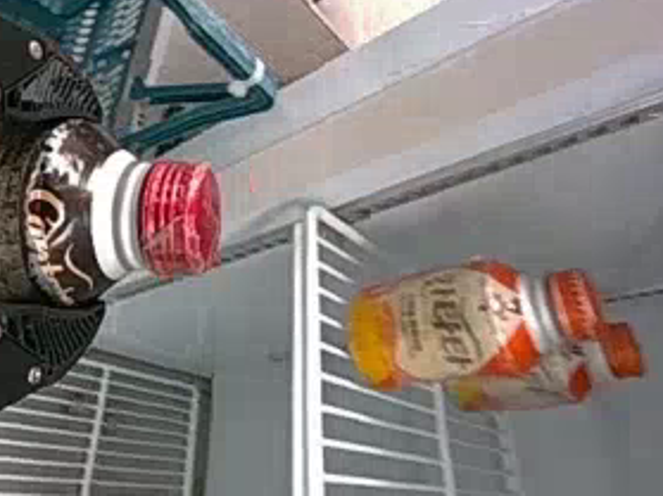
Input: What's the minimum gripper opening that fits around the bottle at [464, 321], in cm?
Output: 5.6 cm
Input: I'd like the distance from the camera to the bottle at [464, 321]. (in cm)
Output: 26.4 cm
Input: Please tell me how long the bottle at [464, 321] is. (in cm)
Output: 12.8 cm
